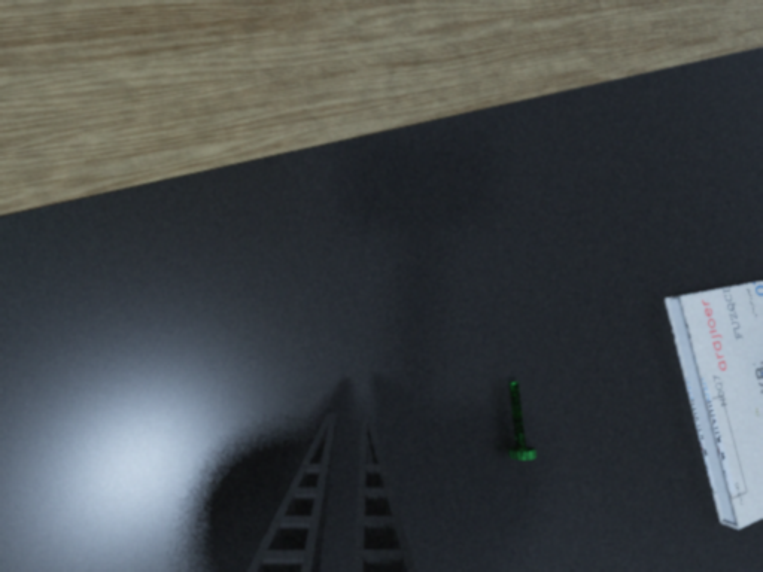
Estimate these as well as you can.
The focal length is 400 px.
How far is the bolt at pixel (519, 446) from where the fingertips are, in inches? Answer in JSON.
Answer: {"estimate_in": 4.3}
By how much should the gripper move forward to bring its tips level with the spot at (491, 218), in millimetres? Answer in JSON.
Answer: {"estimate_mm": 113}
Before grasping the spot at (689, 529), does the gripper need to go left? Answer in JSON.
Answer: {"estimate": false}
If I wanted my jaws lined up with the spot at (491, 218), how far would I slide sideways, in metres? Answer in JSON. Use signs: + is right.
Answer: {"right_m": 0.081}
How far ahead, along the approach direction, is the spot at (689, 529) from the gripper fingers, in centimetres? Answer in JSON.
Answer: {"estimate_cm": 4.6}
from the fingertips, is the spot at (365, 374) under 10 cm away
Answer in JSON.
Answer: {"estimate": true}
